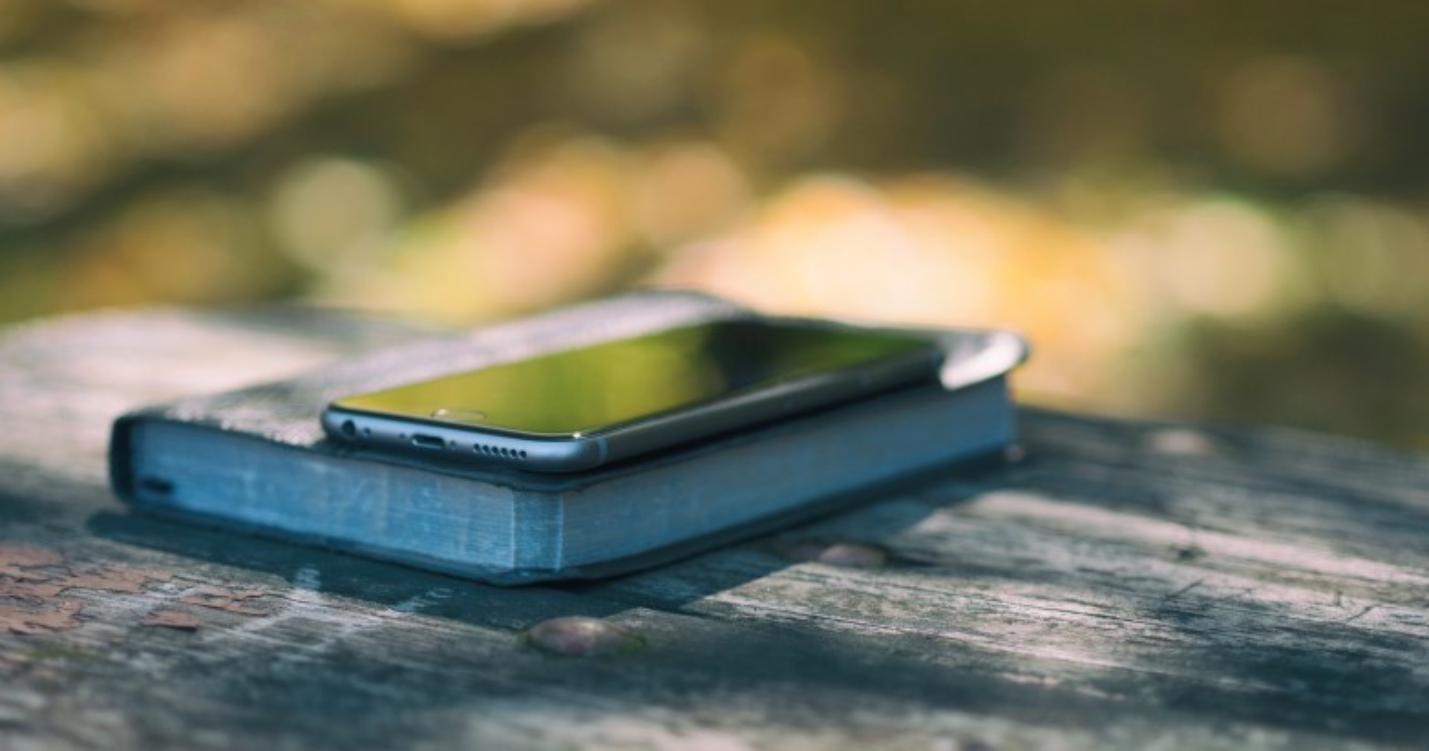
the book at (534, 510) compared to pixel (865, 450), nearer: book at (534, 510)
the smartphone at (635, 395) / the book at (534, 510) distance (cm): 4.5
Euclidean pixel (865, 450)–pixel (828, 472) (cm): 1.4
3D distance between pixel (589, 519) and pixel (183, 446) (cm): 10.5
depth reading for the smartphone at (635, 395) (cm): 56.8
